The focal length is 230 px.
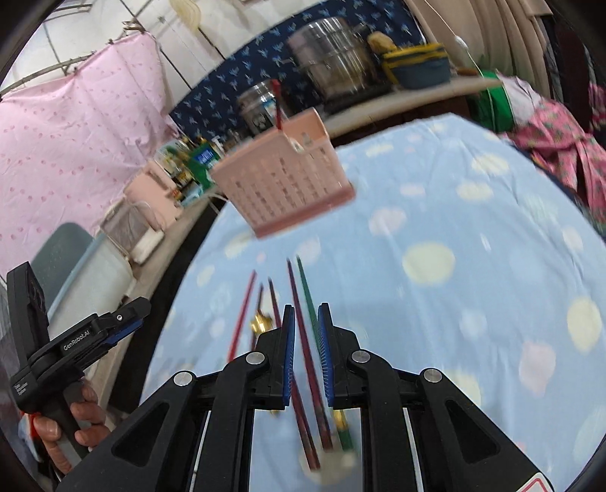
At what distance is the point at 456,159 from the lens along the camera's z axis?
28.6 centimetres

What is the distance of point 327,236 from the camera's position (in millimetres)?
312

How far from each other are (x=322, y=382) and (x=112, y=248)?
0.630 m

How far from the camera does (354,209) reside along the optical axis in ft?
1.071

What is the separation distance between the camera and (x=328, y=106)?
74.3 cm

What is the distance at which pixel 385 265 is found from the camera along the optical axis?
0.766 feet

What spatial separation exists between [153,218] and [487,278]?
0.914m

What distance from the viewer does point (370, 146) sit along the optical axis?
0.457 m

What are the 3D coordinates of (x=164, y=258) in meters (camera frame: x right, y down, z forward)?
(-0.360, 0.011, 0.526)

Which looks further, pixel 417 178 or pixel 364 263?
pixel 417 178

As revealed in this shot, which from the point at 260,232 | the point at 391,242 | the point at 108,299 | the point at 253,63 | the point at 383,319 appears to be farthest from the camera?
the point at 253,63

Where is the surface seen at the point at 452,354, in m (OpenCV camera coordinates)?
(0.112, 0.076, 0.142)

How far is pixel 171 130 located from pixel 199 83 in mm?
345

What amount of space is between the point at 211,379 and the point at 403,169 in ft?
1.226

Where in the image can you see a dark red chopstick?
(299, 322)

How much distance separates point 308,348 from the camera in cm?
21.4

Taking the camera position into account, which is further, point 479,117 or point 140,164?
point 140,164

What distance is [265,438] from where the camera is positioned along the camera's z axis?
164mm
